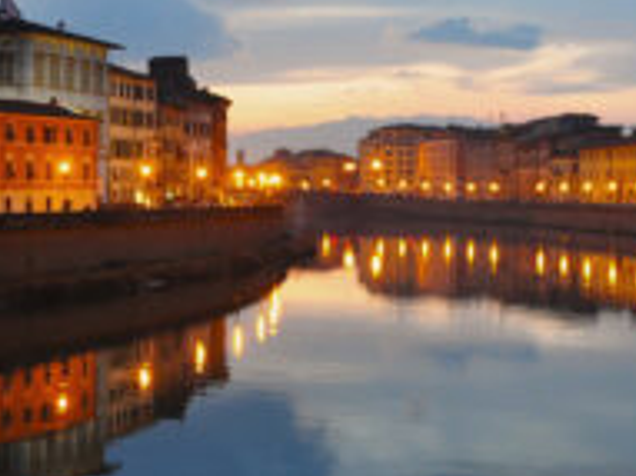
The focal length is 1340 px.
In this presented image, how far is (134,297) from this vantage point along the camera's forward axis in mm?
70637

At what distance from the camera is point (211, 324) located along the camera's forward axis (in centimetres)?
6088

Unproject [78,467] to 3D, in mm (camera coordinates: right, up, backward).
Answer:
(-5576, -5325, -32239)

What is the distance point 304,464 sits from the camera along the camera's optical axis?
32036 mm

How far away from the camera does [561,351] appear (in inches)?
2085

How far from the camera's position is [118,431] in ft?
120

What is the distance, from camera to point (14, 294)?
61425 millimetres

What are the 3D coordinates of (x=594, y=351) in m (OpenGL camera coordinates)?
(10.85, -4.41, -52.67)

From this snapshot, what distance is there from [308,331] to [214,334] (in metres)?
5.05

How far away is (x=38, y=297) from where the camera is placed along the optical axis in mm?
63489

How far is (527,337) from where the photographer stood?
5779 cm

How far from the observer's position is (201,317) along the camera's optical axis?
63.3 m

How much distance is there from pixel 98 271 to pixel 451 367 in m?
27.5

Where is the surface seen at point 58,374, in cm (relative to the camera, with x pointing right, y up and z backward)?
(-851, -443, -4516)
